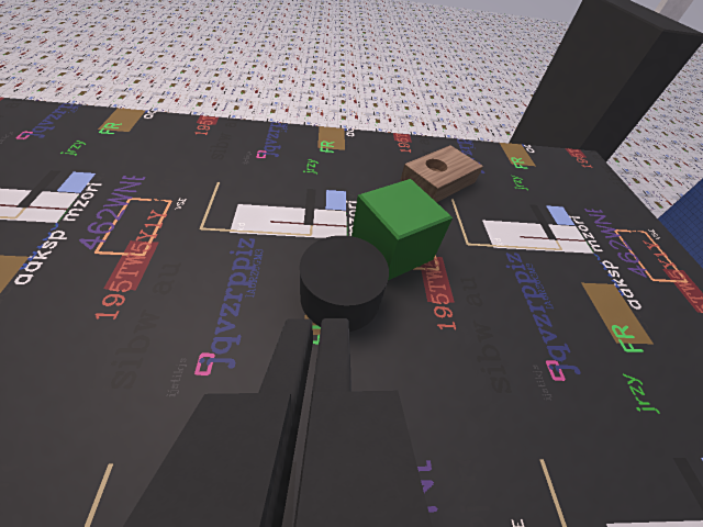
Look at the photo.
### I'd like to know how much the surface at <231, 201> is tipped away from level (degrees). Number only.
0

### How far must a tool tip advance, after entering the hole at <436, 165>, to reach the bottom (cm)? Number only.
1.0

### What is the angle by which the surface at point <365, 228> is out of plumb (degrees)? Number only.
0

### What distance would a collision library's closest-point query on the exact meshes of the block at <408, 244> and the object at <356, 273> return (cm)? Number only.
0.6

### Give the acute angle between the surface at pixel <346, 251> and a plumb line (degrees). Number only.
90

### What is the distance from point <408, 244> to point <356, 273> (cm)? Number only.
4.0

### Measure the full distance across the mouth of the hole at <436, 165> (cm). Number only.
2.0

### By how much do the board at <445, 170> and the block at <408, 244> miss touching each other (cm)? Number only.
4.3

